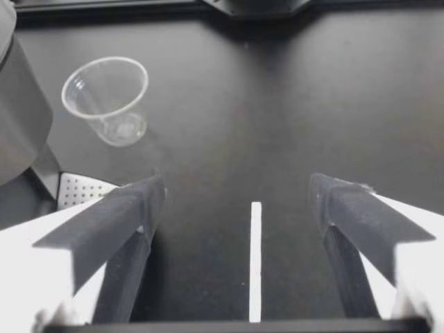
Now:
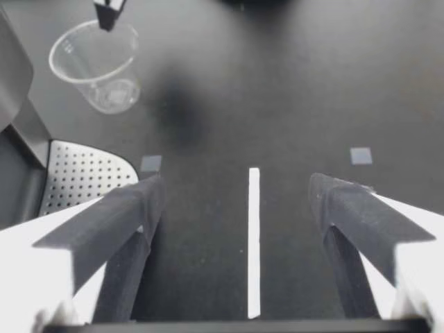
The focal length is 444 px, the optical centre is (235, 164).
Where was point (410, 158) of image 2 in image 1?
[407, 194]
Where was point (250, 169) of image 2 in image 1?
[252, 203]
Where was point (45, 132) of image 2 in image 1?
[56, 165]
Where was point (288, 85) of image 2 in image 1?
[290, 122]
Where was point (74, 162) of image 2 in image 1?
[83, 194]
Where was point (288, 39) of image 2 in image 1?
[290, 77]
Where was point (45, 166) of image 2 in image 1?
[55, 197]
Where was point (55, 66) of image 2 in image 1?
[67, 102]
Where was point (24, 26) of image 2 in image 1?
[38, 62]
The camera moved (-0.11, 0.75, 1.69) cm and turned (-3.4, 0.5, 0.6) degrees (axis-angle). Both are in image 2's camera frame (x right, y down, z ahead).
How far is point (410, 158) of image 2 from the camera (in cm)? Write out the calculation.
Same point in image 1: (407, 194)
Lens distortion: small
With the camera's turn undone = (407, 194) rotated by (3.4, -0.5, -0.6) degrees = (402, 166)
Parallax in x = 402 - 410 = -8 px, too small to triangulate
Depth ~ 42.4 cm
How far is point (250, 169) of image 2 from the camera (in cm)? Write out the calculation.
Same point in image 1: (252, 203)
Lens distortion: small
With the camera's turn undone = (252, 203) rotated by (3.4, -0.5, -0.6) degrees = (248, 176)
Parallax in y = 176 - 169 = 7 px, too small to triangulate
Depth ~ 43.4 cm
